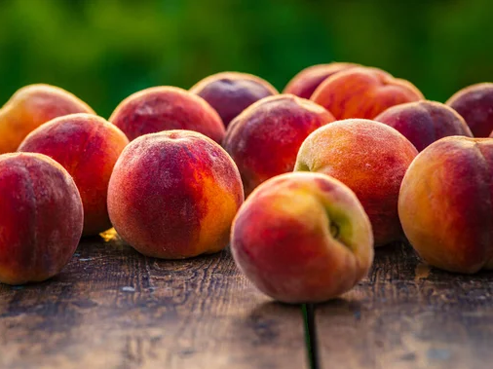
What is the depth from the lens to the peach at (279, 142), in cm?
95.0
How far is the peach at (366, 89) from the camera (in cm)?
101.4
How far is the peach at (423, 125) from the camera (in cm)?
92.3
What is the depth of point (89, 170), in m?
0.907
